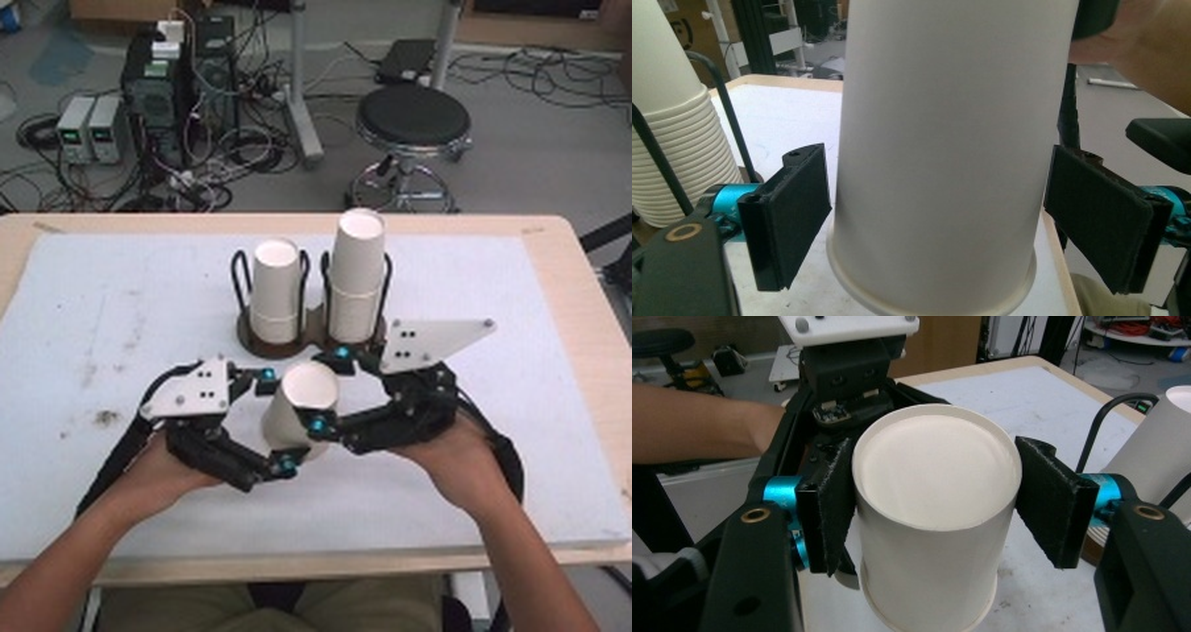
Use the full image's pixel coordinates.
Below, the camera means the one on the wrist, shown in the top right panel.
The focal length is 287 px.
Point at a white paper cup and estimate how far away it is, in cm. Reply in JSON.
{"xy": [942, 152], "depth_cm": 6.9}
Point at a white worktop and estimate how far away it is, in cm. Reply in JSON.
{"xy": [790, 119], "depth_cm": 42.0}
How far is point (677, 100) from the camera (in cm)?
19.3
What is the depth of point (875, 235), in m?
0.081
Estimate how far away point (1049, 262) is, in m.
0.221
